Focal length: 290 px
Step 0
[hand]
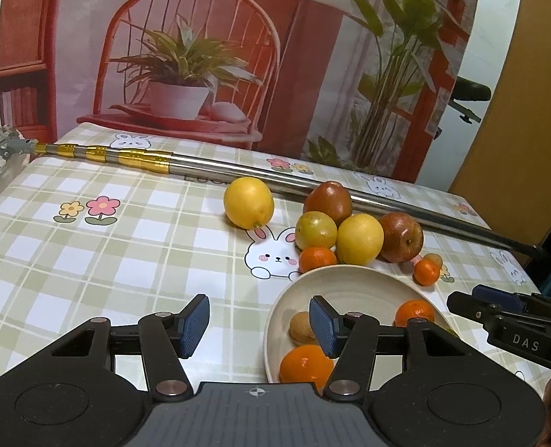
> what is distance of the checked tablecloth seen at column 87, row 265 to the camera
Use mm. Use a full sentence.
The depth at the checked tablecloth seen at column 87, row 265 is 223 mm.
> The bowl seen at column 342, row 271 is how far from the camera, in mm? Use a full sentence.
In camera coordinates, the bowl seen at column 342, row 271 has a depth of 272 mm.
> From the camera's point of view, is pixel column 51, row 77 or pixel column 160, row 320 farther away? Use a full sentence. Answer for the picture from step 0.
When pixel column 160, row 320 and pixel column 51, row 77 are compared by camera distance, the farther is pixel column 51, row 77.
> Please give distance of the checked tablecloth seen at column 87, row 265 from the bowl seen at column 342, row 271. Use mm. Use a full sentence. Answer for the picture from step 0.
The direct distance between the checked tablecloth seen at column 87, row 265 and the bowl seen at column 342, row 271 works out to 238 mm.
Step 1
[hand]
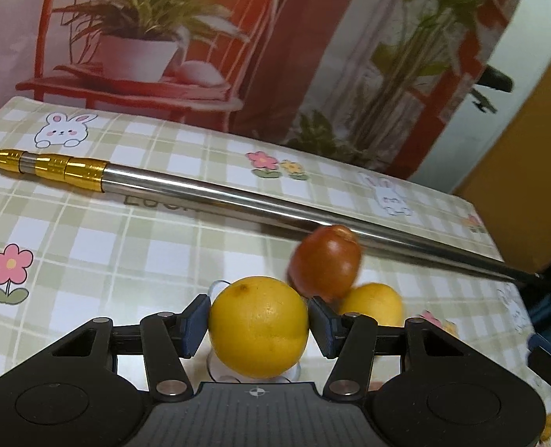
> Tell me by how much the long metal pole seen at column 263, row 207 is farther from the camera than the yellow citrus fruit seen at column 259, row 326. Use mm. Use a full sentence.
The depth gap between the yellow citrus fruit seen at column 259, row 326 and the farther long metal pole seen at column 263, row 207 is 148 mm.
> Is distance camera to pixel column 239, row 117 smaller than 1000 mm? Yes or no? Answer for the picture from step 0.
Yes
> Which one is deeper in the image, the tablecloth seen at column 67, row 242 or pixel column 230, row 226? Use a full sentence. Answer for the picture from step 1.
From the camera's viewpoint, the farther of pixel column 230, row 226 and the tablecloth seen at column 67, row 242 is pixel column 230, row 226.
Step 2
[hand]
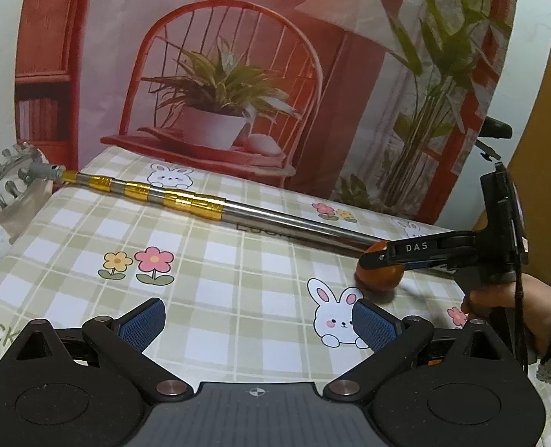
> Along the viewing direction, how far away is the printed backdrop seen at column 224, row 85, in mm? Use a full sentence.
Judging by eye, the printed backdrop seen at column 224, row 85 is 543 mm from the camera.
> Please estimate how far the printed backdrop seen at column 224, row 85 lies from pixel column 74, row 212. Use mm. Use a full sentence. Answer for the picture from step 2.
In the real scene, the printed backdrop seen at column 224, row 85 and pixel column 74, row 212 are separated by 390 mm, point to point.
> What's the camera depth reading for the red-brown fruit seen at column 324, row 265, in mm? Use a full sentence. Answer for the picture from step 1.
The range from the camera to the red-brown fruit seen at column 324, row 265 is 221 mm.
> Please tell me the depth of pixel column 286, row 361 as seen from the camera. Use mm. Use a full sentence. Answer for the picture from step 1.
Pixel column 286, row 361 sits 120 mm from the camera.
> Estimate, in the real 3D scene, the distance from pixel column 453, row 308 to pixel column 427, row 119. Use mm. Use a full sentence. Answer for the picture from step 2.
Measured in 3D, the distance from pixel column 453, row 308 to pixel column 427, row 119 is 487 mm.
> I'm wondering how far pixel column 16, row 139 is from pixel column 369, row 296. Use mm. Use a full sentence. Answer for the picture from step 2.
Measured point to point, pixel column 369, row 296 and pixel column 16, row 139 are 819 mm apart.
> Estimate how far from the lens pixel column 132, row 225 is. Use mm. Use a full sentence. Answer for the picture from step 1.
Seen from the camera, pixel column 132, row 225 lies at a depth of 227 mm.
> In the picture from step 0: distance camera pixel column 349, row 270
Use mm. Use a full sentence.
Pixel column 349, row 270 lies at roughly 274 mm from the camera.
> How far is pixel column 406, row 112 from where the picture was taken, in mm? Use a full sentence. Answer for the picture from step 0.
The camera's distance to pixel column 406, row 112 comes out to 687 mm.
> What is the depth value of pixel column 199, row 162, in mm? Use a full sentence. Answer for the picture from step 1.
The depth of pixel column 199, row 162 is 311 mm.
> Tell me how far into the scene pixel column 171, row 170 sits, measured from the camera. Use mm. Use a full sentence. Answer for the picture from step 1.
From where the picture was taken, pixel column 171, row 170 is about 287 mm away.
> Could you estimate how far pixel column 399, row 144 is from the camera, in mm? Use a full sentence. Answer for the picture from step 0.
Pixel column 399, row 144 lies at roughly 742 mm from the camera.
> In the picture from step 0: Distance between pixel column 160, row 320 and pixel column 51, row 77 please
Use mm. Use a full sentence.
Taking depth into account, pixel column 160, row 320 and pixel column 51, row 77 are 712 mm apart.
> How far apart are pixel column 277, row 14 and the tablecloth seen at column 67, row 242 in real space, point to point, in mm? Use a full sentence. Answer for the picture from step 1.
The straight-line distance between pixel column 277, row 14 and the tablecloth seen at column 67, row 242 is 443 mm.
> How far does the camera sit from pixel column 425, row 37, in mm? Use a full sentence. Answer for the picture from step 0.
Judging by eye, pixel column 425, row 37 is 557 mm from the camera.
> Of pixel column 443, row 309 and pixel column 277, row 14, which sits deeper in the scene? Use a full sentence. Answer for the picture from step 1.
Measured from the camera, the farther of pixel column 443, row 309 and pixel column 277, row 14 is pixel column 277, row 14.
